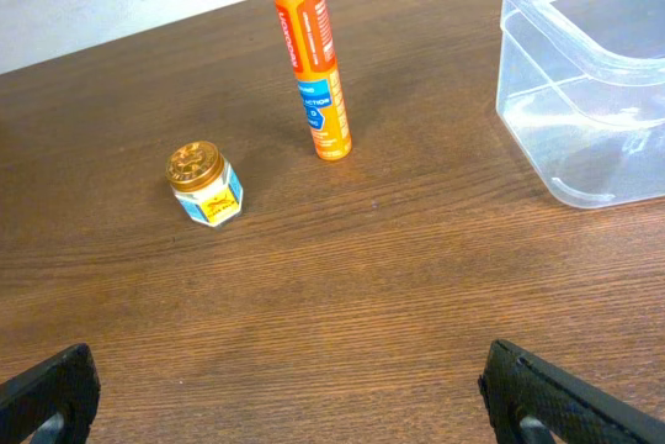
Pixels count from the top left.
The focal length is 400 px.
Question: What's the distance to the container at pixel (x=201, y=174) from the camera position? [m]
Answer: About 0.261 meters

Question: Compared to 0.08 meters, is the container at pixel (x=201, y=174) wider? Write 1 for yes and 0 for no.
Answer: 0

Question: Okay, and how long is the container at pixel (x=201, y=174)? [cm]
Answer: About 6.0 centimeters

